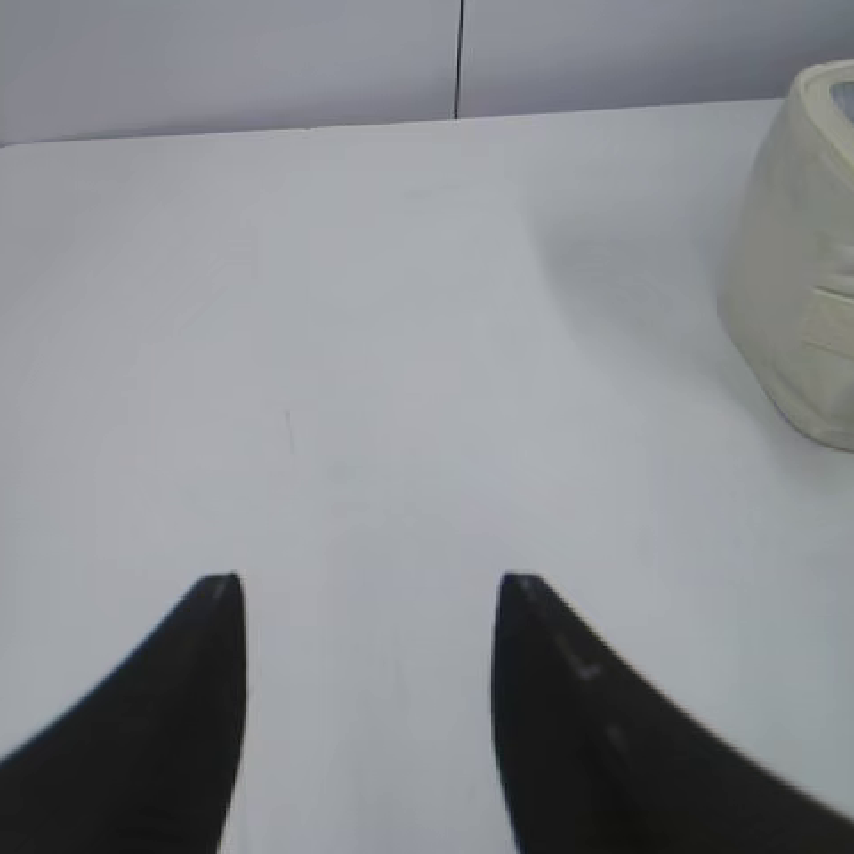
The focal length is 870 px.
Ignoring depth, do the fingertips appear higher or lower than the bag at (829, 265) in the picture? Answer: lower
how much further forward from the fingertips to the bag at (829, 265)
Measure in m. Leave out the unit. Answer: 0.291
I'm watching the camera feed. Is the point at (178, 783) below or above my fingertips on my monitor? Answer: below
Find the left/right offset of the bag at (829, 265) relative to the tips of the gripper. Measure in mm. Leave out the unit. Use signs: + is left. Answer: -211
